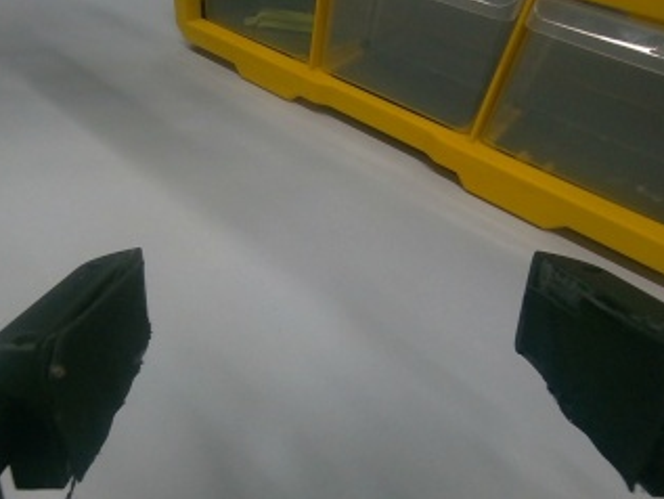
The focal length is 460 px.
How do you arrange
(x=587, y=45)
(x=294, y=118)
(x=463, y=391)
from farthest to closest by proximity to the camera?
1. (x=294, y=118)
2. (x=587, y=45)
3. (x=463, y=391)

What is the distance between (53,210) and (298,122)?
16.5 centimetres

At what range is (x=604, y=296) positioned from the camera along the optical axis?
0.249 ft

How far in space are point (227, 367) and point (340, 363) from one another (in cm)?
4.5

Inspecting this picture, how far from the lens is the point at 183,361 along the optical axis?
17.5 centimetres

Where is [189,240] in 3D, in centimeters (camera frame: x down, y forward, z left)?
(-0.5, 22.0, 7.1)

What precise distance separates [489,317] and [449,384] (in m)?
0.043

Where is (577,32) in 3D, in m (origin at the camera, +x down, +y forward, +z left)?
(-0.095, 0.208, -0.106)

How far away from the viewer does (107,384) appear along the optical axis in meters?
0.073

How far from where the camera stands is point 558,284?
8.4cm

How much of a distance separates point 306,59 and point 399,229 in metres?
0.149

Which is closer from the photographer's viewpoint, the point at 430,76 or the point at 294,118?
the point at 430,76

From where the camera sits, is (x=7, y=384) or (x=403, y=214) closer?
(x=7, y=384)

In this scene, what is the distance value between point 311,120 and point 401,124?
0.211ft

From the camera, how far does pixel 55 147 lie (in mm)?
256

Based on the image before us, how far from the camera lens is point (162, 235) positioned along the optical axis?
0.220 metres

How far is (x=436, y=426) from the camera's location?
6.80 inches

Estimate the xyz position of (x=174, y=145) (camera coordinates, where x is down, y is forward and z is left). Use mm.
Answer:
(-64, 274, 97)

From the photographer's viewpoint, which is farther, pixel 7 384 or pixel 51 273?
pixel 51 273

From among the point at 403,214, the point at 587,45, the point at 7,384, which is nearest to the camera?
the point at 7,384

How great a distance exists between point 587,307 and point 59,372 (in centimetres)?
8.1

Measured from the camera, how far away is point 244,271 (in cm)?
21.1

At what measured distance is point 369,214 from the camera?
9.98 inches
